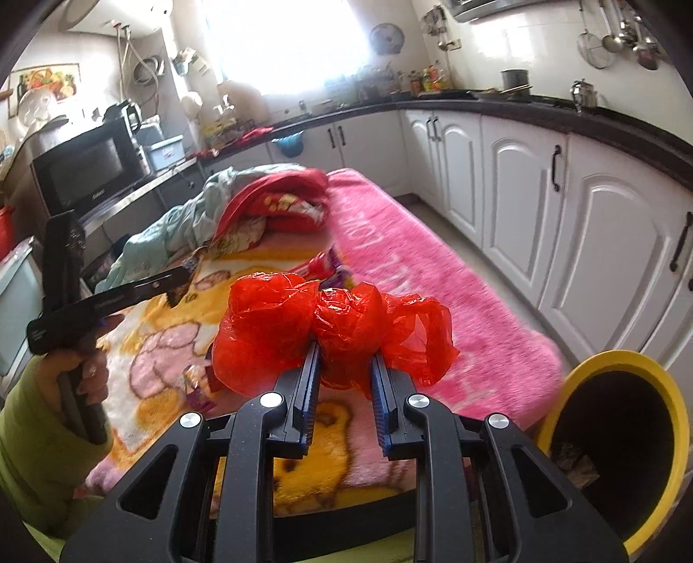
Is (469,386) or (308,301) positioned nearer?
(308,301)

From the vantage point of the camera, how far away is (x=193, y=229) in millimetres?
553

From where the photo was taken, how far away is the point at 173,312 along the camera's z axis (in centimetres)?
40.3

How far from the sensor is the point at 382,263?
0.373 meters

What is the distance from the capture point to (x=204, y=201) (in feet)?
1.915

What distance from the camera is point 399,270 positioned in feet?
1.152

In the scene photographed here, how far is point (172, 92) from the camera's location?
1216 mm

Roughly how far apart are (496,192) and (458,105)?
1.234 feet

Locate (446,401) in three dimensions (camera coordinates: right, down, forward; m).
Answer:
(0.087, 0.100, 0.200)

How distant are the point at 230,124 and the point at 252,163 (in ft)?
1.676

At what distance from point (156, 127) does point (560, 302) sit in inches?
86.26

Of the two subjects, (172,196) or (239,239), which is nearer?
(239,239)

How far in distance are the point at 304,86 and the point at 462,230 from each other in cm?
163.9

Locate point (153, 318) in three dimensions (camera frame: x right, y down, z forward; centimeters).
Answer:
(-35.5, 6.4, 40.1)

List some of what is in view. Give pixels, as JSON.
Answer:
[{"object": "window", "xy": [285, 39]}, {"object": "microwave", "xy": [87, 169]}, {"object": "black counter", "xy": [563, 113]}]

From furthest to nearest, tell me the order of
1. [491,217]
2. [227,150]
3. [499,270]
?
[227,150] → [499,270] → [491,217]

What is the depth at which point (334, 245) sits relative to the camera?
1.445 ft

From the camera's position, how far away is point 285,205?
0.454 metres
